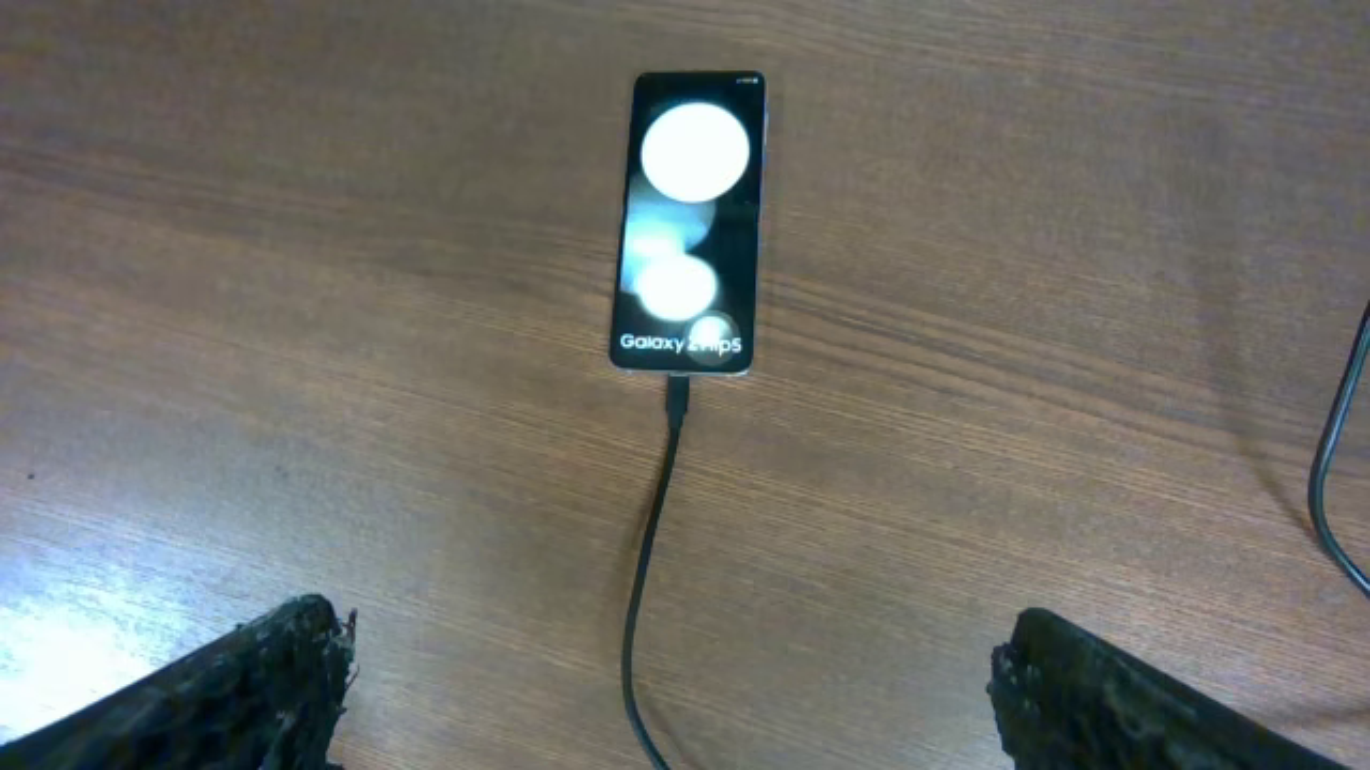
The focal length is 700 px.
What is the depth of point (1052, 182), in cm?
34.7
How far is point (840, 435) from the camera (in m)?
0.330
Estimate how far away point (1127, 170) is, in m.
0.345
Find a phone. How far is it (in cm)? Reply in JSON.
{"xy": [681, 330], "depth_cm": 34.3}
